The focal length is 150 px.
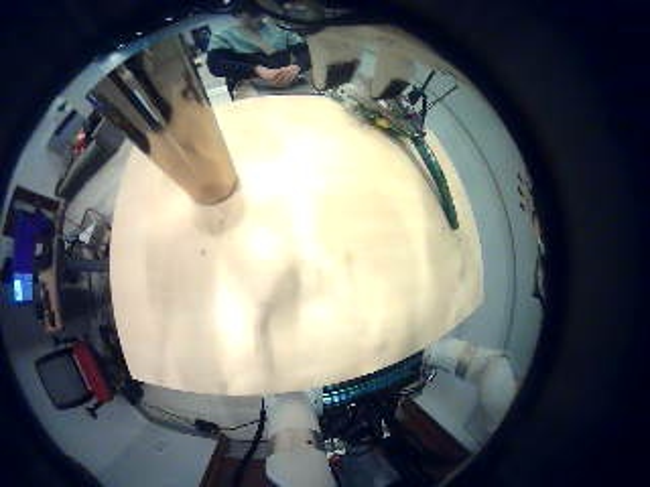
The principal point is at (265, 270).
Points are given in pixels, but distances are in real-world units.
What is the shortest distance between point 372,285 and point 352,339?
0.364ft

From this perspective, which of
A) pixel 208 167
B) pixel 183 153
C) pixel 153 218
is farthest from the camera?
pixel 153 218

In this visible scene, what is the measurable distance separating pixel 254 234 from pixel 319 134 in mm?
302

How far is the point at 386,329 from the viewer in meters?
0.246

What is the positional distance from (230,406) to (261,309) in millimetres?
1263

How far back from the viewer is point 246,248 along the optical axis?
10.48 inches

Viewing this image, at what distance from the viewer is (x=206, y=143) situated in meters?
0.141

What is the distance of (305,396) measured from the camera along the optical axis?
0.847ft

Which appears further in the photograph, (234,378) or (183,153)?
(234,378)

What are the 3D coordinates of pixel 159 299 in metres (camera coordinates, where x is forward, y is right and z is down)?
(0.268, -0.224, 0.060)

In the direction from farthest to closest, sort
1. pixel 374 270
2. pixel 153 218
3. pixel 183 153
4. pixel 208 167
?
pixel 153 218
pixel 374 270
pixel 208 167
pixel 183 153

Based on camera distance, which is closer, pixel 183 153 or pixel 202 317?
pixel 183 153

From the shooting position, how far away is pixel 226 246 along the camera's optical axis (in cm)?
26.8

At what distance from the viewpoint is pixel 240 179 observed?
0.902 feet

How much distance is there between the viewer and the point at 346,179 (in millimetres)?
267

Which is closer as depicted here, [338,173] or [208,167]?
[208,167]

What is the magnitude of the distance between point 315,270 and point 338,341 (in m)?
0.140

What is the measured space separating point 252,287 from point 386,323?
0.907 ft

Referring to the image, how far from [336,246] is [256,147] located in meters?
0.276

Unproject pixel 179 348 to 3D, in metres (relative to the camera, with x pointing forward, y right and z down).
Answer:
(0.262, -0.181, 0.159)

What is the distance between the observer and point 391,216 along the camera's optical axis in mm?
258

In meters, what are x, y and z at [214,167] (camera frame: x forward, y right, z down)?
(0.183, -0.077, -0.147)

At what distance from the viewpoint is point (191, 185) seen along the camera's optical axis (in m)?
0.196
